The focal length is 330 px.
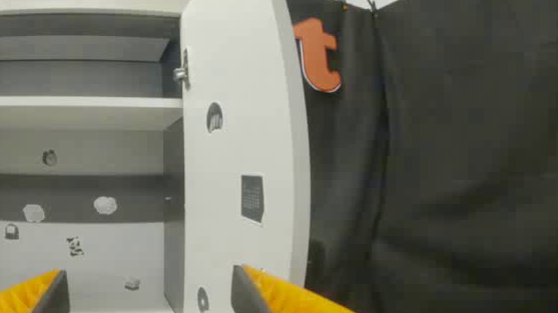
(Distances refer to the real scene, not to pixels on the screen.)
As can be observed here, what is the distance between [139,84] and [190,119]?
0.337 meters

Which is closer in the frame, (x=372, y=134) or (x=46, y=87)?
(x=46, y=87)

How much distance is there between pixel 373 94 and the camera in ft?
3.459

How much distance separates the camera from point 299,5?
3.349ft

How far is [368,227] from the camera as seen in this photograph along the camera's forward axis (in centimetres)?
102.3

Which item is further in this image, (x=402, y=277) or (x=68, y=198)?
(x=402, y=277)

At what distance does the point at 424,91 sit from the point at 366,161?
33.5 centimetres

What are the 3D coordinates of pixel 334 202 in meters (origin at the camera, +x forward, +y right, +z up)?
(0.958, 0.171, -0.152)

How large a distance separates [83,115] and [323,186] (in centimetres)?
68.9

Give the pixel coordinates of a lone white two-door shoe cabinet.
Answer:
(52, 116)

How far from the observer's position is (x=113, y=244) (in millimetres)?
609

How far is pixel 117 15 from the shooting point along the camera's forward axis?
394mm

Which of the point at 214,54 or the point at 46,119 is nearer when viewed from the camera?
the point at 214,54

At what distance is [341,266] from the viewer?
3.219ft

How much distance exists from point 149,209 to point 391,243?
0.767 metres

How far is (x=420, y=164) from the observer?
978 mm

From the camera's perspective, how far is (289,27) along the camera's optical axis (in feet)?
0.763

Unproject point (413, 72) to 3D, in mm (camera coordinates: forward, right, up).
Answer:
(1034, 493, 303)
